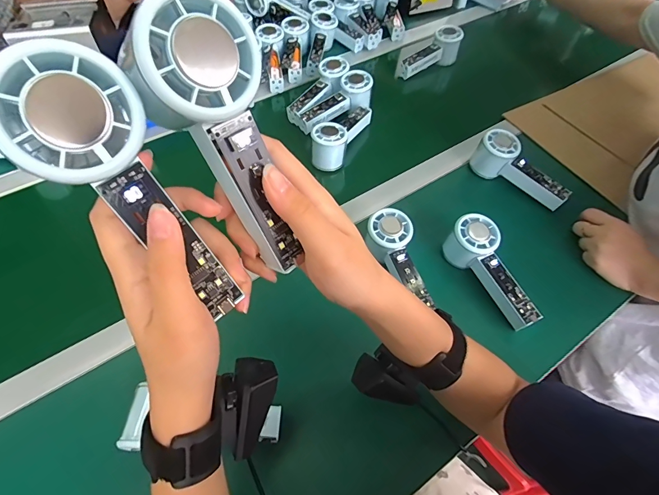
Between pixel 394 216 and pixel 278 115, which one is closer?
pixel 394 216

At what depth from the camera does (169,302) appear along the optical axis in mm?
184

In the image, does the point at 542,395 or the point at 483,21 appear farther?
the point at 483,21

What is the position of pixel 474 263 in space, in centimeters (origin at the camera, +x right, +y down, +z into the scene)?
(19.0, 2.1, 49.0)

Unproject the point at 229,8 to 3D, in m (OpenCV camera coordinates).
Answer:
(-0.047, -0.113, 0.171)

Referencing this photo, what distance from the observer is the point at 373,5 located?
0.822 m

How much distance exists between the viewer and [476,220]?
48.3cm

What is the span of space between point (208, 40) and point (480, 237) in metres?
0.403

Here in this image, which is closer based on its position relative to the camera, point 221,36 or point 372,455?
point 221,36

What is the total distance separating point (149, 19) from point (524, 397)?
0.388m

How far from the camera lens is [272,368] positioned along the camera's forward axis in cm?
27.5

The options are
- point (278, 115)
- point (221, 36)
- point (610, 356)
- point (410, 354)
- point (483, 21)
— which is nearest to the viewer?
point (221, 36)

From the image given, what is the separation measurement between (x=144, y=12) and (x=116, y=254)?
0.120 meters

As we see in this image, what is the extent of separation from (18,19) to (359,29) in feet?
1.969

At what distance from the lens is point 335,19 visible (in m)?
0.753

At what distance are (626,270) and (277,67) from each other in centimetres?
64.6

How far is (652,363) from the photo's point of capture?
0.498 m

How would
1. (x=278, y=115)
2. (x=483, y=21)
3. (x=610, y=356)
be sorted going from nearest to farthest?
(x=610, y=356)
(x=278, y=115)
(x=483, y=21)

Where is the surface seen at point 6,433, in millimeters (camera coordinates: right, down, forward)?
(-417, 239, 471)

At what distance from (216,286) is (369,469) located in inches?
12.57

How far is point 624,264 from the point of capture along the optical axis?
0.476 metres

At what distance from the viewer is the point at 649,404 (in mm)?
521

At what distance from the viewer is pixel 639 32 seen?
2.237ft
